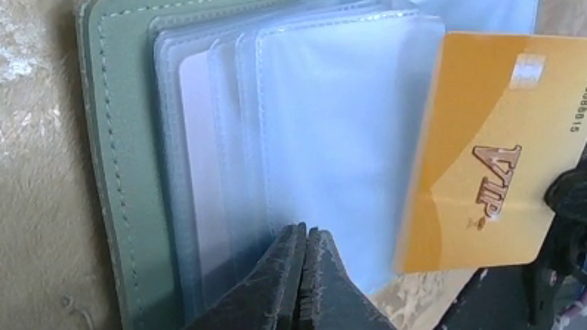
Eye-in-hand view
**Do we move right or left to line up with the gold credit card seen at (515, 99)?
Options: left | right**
right

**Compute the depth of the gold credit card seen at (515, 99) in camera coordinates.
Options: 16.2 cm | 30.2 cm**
16.2 cm

